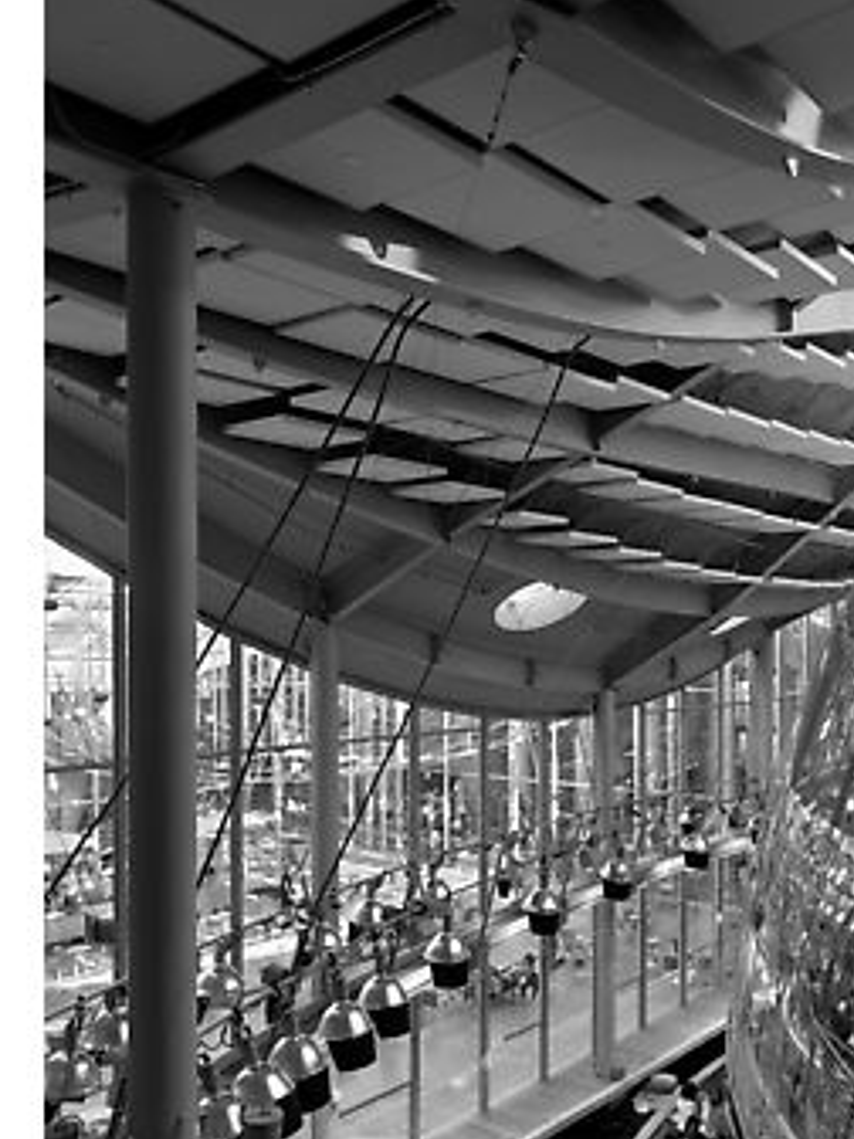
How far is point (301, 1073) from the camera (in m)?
4.79
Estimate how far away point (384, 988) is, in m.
5.50
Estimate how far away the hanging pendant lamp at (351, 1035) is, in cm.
511.1
